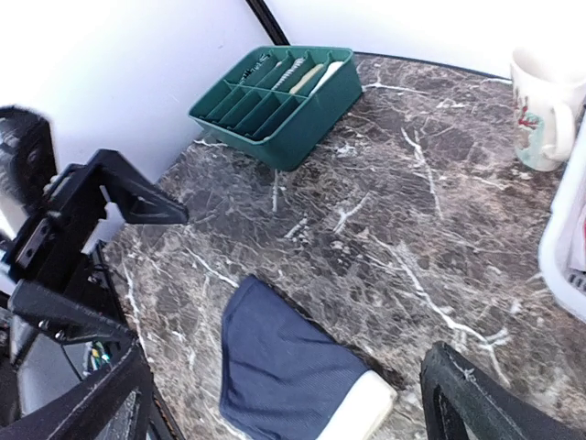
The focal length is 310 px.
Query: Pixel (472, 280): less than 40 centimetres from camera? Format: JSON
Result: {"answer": true}
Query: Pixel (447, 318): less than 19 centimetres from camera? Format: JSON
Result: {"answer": false}
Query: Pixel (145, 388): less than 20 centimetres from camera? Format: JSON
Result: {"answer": true}
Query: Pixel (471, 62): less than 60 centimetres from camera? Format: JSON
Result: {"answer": true}
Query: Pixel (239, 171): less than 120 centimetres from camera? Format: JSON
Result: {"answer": true}
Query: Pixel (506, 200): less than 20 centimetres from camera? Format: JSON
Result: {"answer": false}
